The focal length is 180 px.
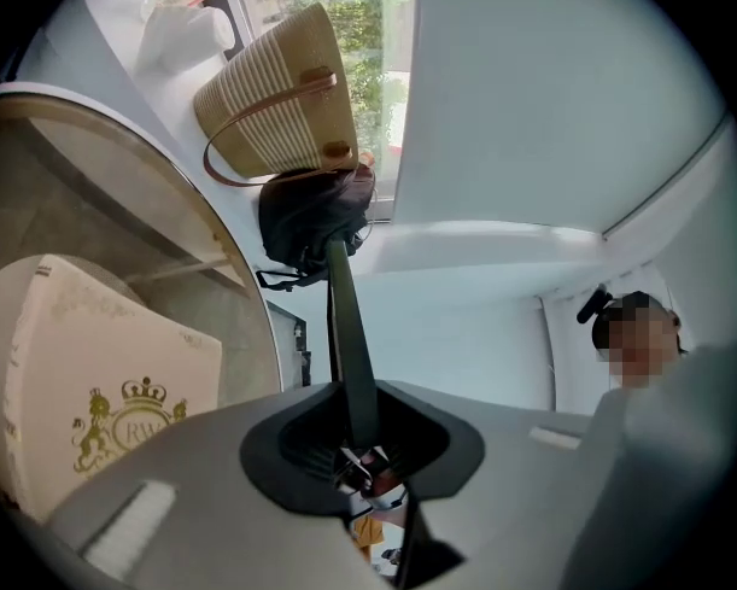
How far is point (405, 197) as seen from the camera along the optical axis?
593mm

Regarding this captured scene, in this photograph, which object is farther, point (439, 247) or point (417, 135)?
point (439, 247)

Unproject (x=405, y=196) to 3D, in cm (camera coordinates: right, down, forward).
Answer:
(13.2, -34.7, 58.8)

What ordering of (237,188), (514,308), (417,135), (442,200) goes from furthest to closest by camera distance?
(514,308) → (442,200) → (417,135) → (237,188)

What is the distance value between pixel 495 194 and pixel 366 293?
2.426 feet

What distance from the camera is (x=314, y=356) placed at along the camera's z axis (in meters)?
1.56

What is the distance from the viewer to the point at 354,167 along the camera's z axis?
13.94 inches

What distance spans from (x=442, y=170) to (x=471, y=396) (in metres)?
1.85

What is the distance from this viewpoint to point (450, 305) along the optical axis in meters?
1.54

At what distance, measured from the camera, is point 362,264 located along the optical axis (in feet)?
2.35

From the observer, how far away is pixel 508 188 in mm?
550

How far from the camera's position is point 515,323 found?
5.435 feet

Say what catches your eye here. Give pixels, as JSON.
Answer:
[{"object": "thin black strip", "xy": [345, 332]}]

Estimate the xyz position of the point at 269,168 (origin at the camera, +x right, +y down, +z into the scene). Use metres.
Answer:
(-0.206, -0.269, 0.309)

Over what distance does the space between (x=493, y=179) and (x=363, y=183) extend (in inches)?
20.14

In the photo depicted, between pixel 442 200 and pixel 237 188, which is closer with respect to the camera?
pixel 237 188

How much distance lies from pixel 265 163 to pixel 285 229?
0.15m

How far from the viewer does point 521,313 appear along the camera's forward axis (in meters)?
1.69
